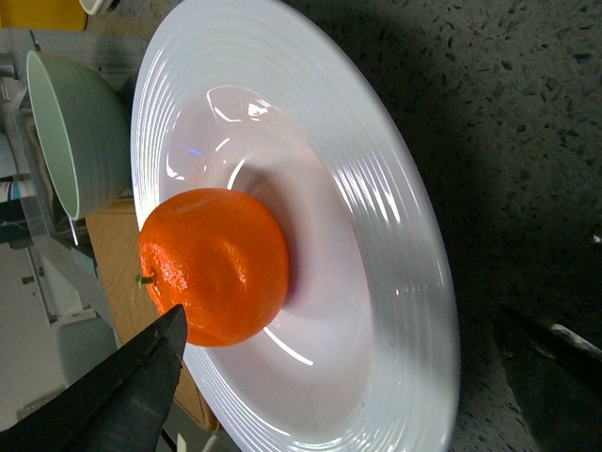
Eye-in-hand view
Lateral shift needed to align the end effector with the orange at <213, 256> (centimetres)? For the orange at <213, 256>: 4.3 cm to the left.
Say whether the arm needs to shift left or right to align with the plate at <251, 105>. Left, I think.
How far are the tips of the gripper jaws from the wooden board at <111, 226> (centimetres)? 37.7 cm from the fingertips.
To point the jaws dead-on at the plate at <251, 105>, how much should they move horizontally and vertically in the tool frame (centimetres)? The in-plane displacement from the gripper axis to the plate at <251, 105> amounts to 2.8 cm to the left and 3.8 cm up.
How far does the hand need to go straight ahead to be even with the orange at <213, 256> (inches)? About 1.9 in along the axis.
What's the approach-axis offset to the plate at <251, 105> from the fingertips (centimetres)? Something like 7.9 cm.
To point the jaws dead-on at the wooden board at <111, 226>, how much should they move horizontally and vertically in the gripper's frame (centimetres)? Aligning the claw with the wooden board at <111, 226> in the gripper's frame takes 21.7 cm to the left and 13.1 cm down.
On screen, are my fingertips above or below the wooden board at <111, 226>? The fingertips appear below the wooden board at <111, 226> in the shot.
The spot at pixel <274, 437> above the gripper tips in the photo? No.
